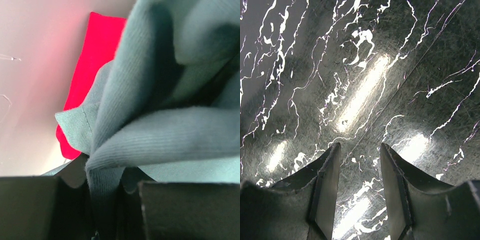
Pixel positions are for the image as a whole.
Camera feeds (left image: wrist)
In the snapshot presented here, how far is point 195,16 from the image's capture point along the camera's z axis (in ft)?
0.22

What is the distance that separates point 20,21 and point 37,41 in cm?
2.6

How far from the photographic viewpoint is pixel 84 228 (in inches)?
2.72

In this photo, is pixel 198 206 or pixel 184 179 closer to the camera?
pixel 198 206

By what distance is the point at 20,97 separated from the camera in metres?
0.19

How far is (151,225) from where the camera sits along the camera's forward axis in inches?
1.29

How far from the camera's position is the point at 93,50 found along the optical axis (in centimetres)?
21.2

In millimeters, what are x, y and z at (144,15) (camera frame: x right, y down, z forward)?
(8, -35, 66)

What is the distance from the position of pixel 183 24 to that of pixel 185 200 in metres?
0.06

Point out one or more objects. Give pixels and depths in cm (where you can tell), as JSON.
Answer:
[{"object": "red shirt", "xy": [92, 65], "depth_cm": 21.3}, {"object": "grey-blue shirt", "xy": [182, 100]}]

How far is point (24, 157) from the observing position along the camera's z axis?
0.25 m

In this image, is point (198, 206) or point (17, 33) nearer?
point (198, 206)

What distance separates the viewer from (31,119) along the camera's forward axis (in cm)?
22.4

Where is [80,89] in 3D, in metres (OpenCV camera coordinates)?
(-0.047, -0.036, 0.228)

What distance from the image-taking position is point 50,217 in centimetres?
3.7

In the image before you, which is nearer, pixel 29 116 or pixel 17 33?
pixel 17 33

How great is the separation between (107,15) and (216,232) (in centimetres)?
26.9

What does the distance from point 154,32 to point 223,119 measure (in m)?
0.04
